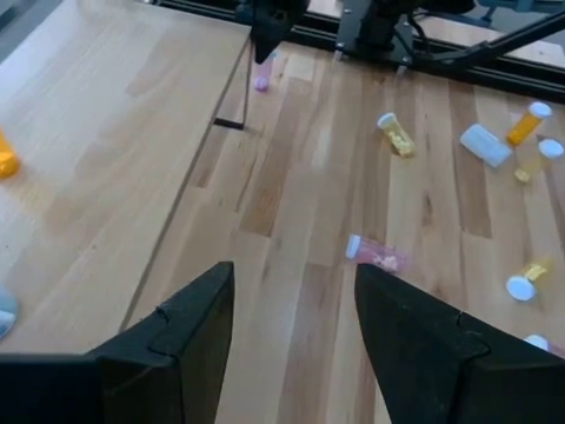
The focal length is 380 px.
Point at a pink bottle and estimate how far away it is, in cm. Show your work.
Position in the image: (365, 251)
Endpoints: (347, 245), (401, 265)
Size in the image = sqrt((401 - 347)**2 + (265 - 245)**2) = 58 px
Physical size ~ 6.8 cm
Depth = focal length * physical size / size in the image = 380 * 6.8 / 58 = 44.6 cm
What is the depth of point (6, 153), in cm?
26.5
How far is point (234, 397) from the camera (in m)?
0.347
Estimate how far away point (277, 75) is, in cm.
59.3
